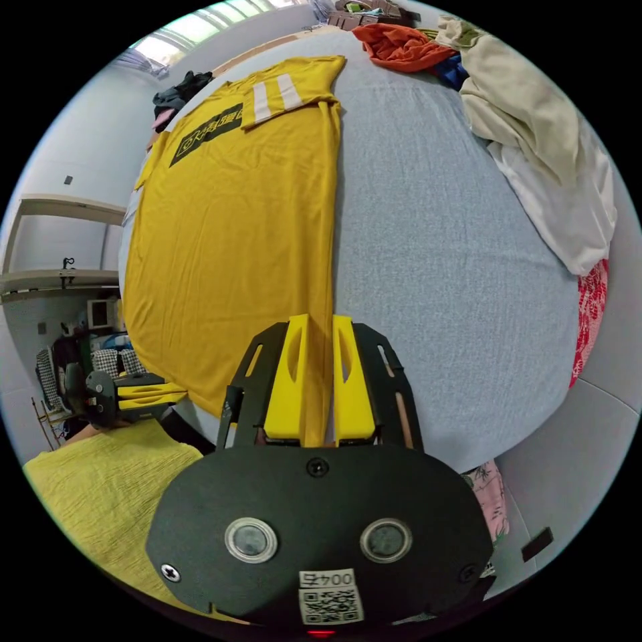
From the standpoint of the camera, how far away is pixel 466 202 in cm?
17.0

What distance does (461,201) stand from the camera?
0.566 feet

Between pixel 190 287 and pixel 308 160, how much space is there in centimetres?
30.3

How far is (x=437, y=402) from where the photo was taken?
0.206m

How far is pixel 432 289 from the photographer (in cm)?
19.8

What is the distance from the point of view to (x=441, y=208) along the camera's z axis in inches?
7.18

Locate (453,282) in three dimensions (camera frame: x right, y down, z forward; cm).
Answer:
(16.0, -5.2, 19.0)

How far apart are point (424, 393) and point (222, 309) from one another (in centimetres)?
32.6

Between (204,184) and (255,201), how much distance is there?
0.181 meters

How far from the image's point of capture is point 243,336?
27.3 cm

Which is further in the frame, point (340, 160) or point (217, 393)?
point (217, 393)

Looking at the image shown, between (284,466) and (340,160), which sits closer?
(284,466)

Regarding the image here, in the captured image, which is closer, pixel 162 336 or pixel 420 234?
pixel 420 234

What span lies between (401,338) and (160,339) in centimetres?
50.6

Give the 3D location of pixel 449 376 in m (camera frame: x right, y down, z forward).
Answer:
(0.163, 0.065, 0.199)

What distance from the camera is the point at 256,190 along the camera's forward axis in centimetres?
24.8

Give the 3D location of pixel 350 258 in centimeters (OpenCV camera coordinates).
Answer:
(3.6, -8.4, 22.3)

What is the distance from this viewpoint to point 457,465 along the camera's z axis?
0.198m

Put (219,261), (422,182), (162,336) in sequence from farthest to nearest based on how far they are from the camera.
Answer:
(162,336)
(219,261)
(422,182)

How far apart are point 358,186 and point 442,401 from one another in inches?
12.15

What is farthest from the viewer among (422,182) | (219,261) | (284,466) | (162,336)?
(162,336)

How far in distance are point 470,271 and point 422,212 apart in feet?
0.310

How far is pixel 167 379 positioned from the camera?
0.354m
